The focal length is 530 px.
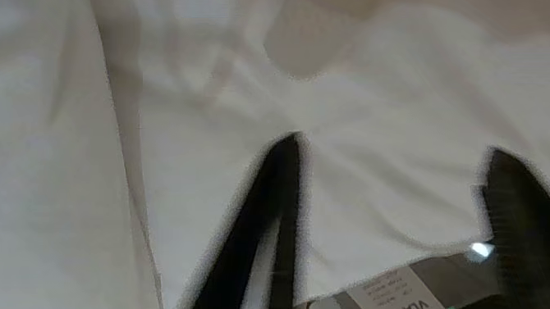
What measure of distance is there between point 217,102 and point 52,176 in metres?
0.064

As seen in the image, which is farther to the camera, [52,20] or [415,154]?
[415,154]

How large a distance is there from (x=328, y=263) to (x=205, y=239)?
2.27 inches

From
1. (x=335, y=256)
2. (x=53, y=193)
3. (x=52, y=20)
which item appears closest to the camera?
(x=52, y=20)

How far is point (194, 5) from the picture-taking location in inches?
7.73

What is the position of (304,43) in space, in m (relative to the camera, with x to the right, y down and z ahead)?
(0.011, -0.038, 0.187)

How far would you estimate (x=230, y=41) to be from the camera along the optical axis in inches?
7.84

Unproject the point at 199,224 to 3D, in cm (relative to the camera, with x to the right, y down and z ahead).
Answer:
(-3.3, 3.1, 24.5)

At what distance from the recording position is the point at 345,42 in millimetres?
181

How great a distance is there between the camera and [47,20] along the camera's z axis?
0.159 metres

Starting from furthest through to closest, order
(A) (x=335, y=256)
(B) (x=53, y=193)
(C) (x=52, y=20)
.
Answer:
(A) (x=335, y=256), (B) (x=53, y=193), (C) (x=52, y=20)

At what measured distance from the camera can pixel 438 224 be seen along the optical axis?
214mm

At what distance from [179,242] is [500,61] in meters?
0.160

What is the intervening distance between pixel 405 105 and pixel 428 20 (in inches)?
1.24

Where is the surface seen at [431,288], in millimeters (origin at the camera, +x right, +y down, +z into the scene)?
(182, 157, 598)

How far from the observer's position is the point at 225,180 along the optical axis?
0.759ft

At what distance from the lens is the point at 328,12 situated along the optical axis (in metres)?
0.178

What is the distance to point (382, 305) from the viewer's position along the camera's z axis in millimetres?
647

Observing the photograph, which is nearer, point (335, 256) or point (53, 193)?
point (53, 193)

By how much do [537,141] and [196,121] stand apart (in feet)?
0.430

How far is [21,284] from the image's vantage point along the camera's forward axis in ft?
0.704

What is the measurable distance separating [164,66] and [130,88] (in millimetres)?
16

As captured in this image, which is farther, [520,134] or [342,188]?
[342,188]
